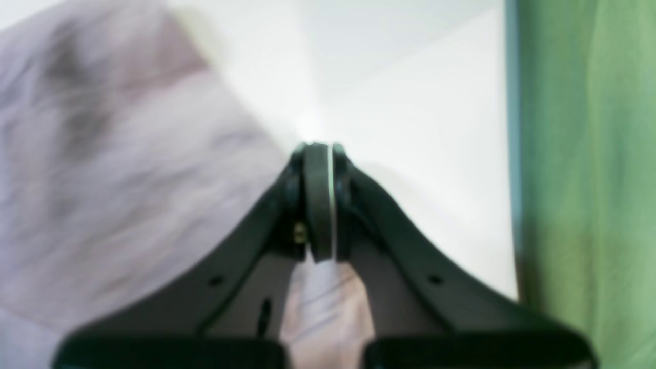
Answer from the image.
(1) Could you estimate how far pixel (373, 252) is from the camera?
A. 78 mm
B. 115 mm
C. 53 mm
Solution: A
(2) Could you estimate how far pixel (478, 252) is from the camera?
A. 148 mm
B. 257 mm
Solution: A
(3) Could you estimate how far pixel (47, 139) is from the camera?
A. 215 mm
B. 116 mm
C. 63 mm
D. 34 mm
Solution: B
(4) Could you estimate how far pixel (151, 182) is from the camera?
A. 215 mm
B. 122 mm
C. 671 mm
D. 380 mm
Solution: B
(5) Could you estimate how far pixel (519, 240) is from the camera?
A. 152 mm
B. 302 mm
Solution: A
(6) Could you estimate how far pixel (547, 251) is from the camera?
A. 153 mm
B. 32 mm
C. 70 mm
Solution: A
